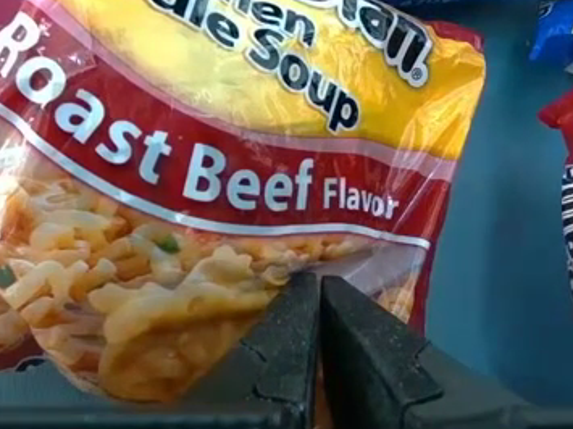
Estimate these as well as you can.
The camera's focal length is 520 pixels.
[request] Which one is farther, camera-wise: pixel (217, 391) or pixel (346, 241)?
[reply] pixel (346, 241)
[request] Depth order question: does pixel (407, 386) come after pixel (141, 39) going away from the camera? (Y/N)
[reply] N
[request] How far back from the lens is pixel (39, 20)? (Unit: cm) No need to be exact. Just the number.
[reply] 9
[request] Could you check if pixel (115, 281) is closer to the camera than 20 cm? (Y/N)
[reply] Y
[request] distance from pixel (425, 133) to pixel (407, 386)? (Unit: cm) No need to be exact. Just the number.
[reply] 7
